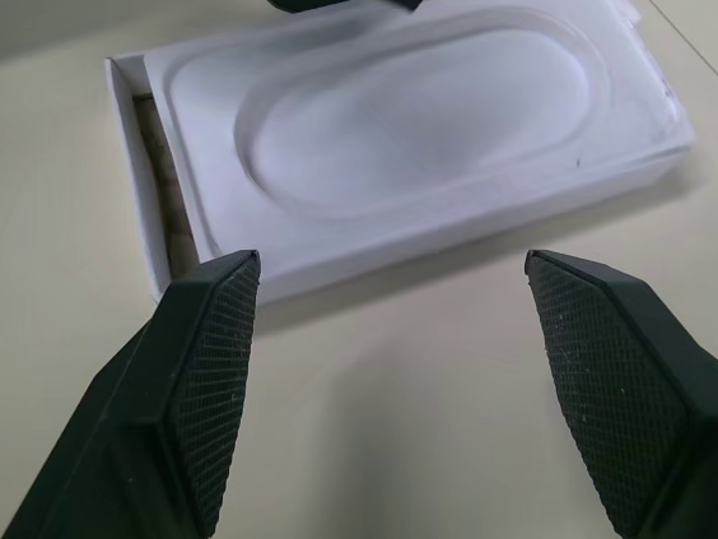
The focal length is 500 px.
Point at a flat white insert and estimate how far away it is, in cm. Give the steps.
Position in the image: (419, 119)
Edges: (133, 194), (662, 71)
Apparent size = sqrt((662 - 133)**2 + (194 - 71)**2) = 543 px
True size ~ 18.5 cm
Distance from the camera = focal length * true size / apparent size = 500 * 18.5 / 543 = 17.0 cm
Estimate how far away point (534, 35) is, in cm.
18.6
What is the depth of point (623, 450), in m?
0.07
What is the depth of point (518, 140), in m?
0.17
